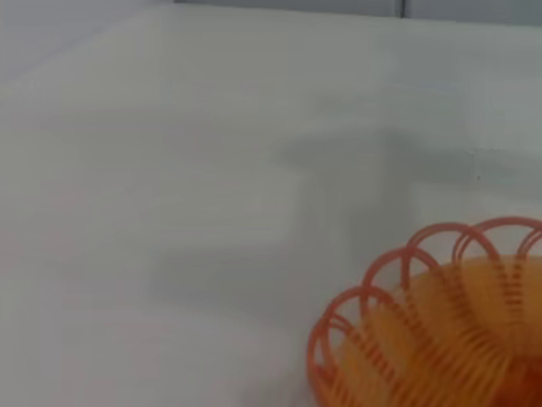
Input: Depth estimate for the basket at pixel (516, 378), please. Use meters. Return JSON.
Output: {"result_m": 0.367}
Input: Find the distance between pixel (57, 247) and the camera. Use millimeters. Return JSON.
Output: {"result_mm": 487}
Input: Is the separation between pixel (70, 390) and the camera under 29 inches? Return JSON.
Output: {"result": true}
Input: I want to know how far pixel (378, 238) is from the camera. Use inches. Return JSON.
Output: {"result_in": 19.2}
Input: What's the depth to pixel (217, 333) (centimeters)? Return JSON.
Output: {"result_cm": 41.3}
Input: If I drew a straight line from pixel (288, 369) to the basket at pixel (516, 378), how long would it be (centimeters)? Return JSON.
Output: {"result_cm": 8.9}
